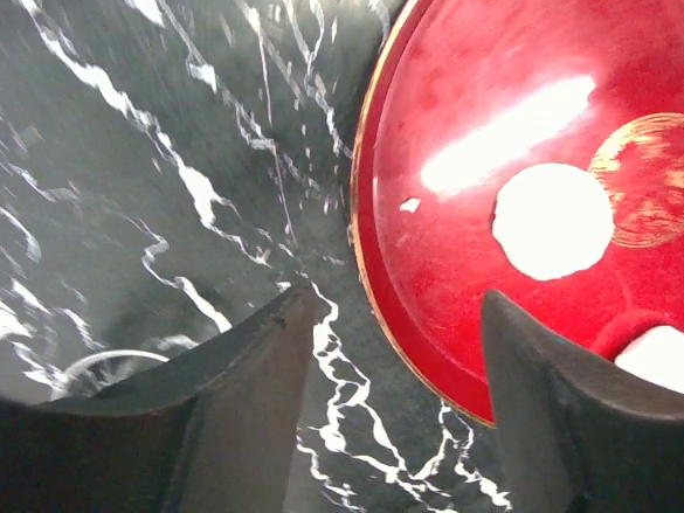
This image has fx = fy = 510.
From what you can see, is the dough located at (x=554, y=220) too wide to fit between fingers opened to 100 millimetres? No.
is the dough located at (x=554, y=220) down or up from the red plate located at (x=554, y=63) in the photo? one word answer Down.
Should the red plate located at (x=554, y=63) be slid right or left to be centred horizontally, assuming the camera doesn't move? Left.
Say right or left: which way should the dough located at (x=554, y=220) move to be centred horizontally in this photo? Left.
